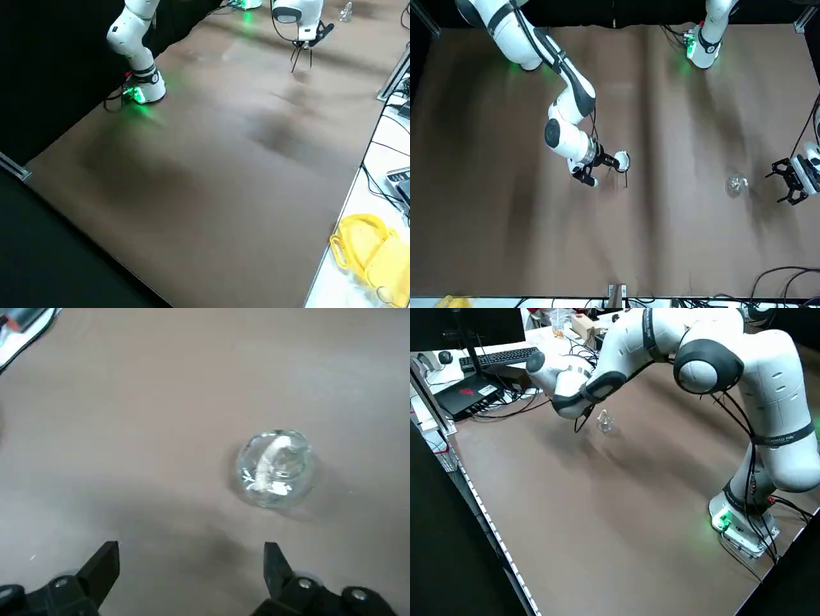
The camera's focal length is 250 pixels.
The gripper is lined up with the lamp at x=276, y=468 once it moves 0.07 m to the right and 0.04 m up.
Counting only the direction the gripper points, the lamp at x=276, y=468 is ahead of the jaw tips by 0.06 m.
